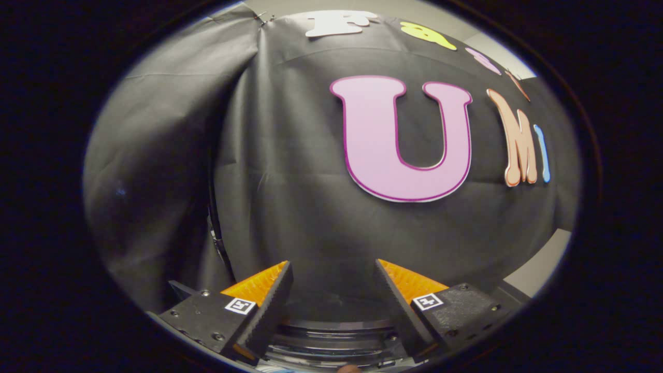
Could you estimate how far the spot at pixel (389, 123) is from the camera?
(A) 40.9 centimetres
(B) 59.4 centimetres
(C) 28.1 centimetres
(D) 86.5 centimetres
C
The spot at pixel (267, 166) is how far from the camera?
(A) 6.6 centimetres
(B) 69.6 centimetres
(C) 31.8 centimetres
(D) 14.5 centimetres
C
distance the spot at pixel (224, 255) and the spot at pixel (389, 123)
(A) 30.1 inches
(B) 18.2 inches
B
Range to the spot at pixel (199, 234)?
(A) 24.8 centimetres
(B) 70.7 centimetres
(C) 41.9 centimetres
A
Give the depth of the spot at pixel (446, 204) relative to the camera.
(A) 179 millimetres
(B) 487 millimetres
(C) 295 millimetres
C
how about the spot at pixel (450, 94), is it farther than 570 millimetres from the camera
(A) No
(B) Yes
A
